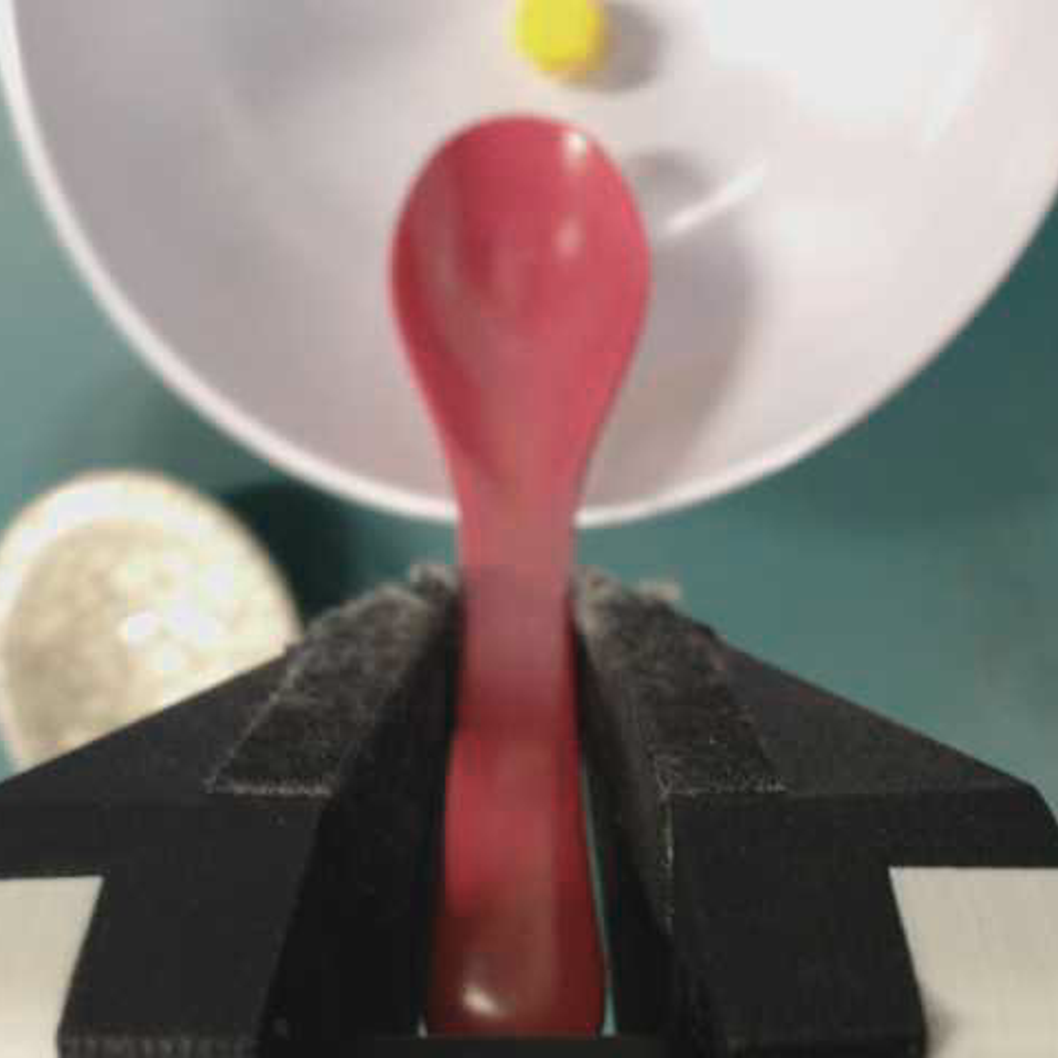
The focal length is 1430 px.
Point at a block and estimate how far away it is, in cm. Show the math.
Pixel: (556, 34)
Opposite edges: (516, 40), (607, 40)
Size in pixels = 607 - 516 = 91 px
Physical size ≈ 1.4 cm
Distance from the camera = focal length * physical size / size in pixels = 1430 * 1.4 / 91 = 22.0 cm
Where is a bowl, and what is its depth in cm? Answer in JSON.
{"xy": [245, 221], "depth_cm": 22.9}
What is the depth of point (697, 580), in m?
0.27
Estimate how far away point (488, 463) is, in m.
0.17
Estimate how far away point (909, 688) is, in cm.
26.2
